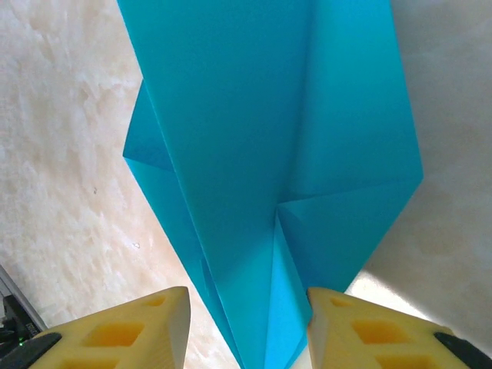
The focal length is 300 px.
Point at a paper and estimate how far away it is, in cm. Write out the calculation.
Pixel: (254, 154)
Endpoints: (140, 186), (422, 175)
Span in pixels = √((422 − 140)² + (186 − 175)²) = 282 px
Real span ≈ 8.1 cm
Depth = focal length × real span / span in pixels = 300 × 8.1 / 282 = 8.6 cm
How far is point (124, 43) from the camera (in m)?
0.169
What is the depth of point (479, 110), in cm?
7.9
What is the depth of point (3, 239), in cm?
39.4
